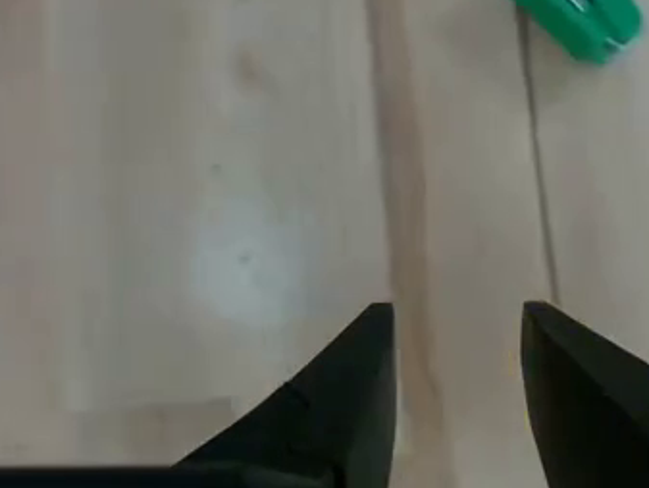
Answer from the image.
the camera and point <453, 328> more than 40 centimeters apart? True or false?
false
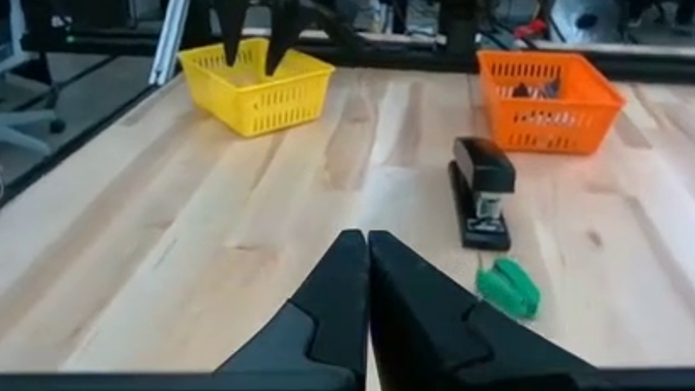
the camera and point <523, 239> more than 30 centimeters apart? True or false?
true
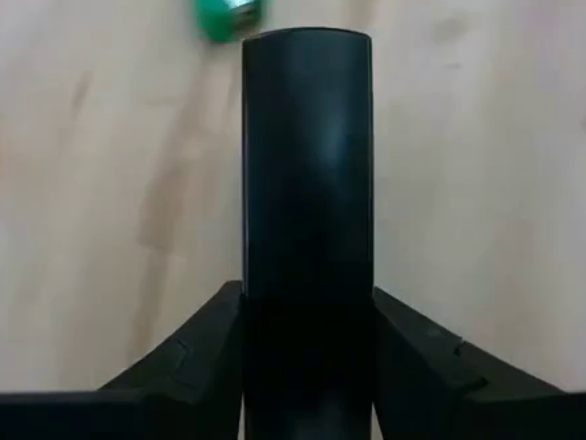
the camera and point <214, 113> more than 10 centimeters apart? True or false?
true
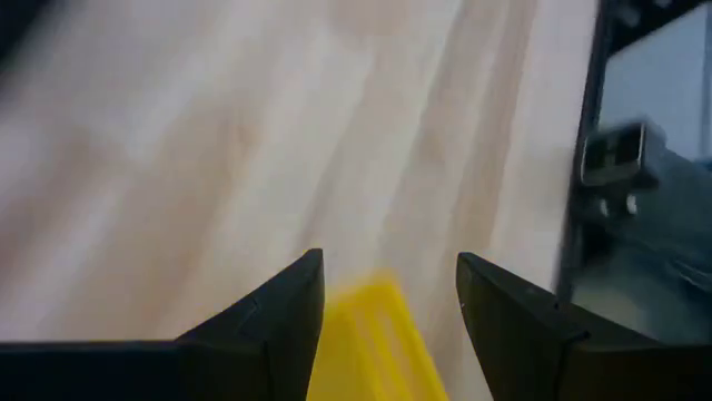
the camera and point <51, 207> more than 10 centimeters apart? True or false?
true
